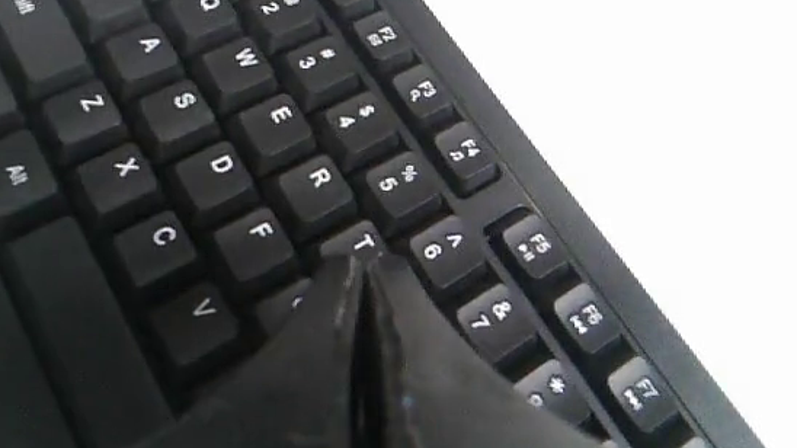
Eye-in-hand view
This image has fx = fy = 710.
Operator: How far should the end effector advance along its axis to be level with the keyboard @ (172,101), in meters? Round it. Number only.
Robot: 0.07
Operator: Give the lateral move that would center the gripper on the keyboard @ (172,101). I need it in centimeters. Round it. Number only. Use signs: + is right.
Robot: -4
